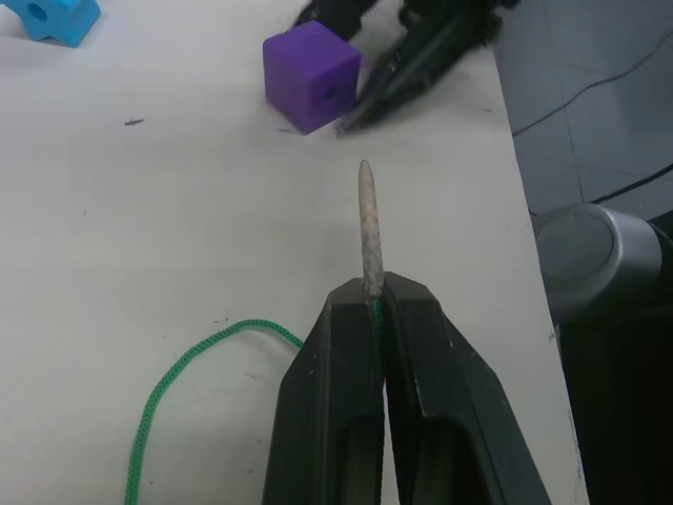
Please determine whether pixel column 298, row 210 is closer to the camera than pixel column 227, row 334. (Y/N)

N.

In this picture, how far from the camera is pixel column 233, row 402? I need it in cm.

~12 centimetres.

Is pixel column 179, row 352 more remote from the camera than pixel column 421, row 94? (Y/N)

N.

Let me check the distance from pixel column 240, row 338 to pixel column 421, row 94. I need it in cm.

~13 centimetres.

